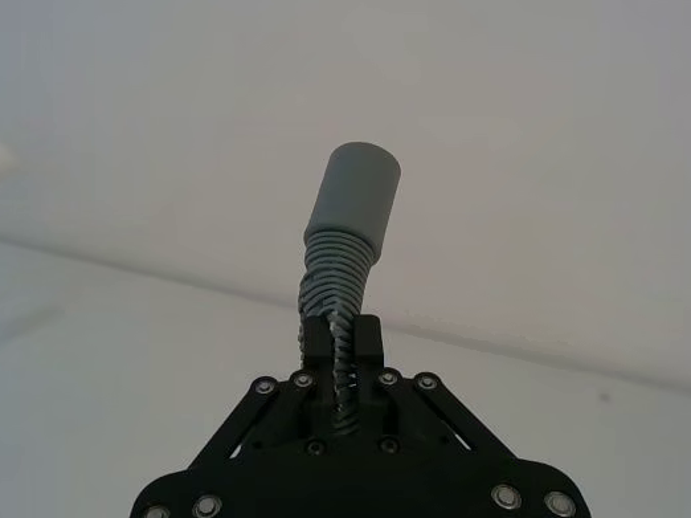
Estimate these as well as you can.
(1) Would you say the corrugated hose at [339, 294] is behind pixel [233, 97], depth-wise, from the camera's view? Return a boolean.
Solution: false
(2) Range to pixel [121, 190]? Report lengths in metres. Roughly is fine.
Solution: roughly 0.47 metres
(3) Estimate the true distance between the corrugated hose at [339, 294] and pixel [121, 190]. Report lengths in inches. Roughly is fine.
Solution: roughly 15 inches
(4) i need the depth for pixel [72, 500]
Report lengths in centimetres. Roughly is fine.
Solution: roughly 28 centimetres
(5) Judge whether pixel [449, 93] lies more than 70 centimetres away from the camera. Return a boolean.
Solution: false
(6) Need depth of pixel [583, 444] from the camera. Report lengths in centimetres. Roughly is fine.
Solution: roughly 37 centimetres
